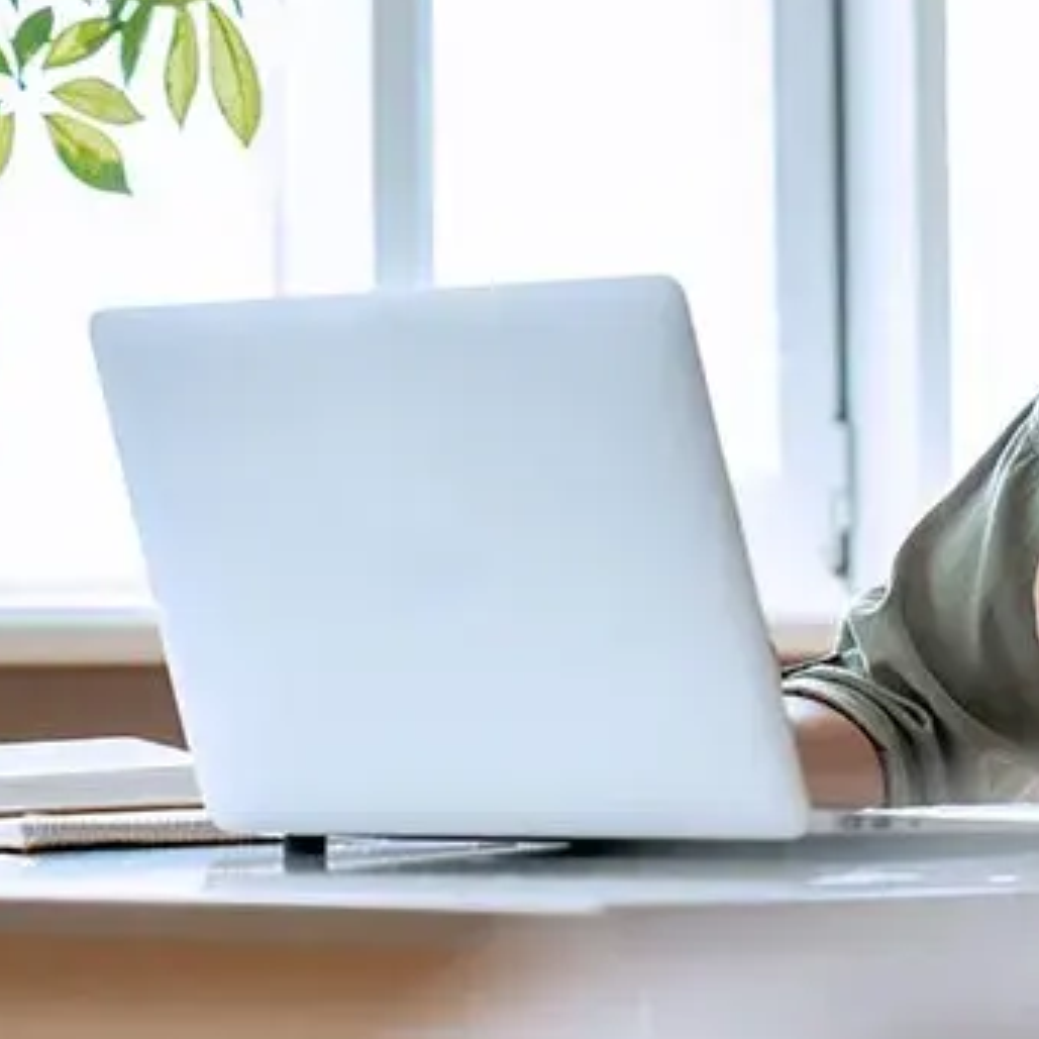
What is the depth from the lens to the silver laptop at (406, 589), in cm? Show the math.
Opposite edges: (92, 320), (805, 827)
Actual size parallel to the image plane ≈ 35.8 cm
Size in pixels = √((805 - 92)² + (827 - 320)²) = 875 px
Focal length ≈ 5980 px
Distance = focal length · actual size / size in pixels = 5980 · 35.8 / 875 = 244.7 cm
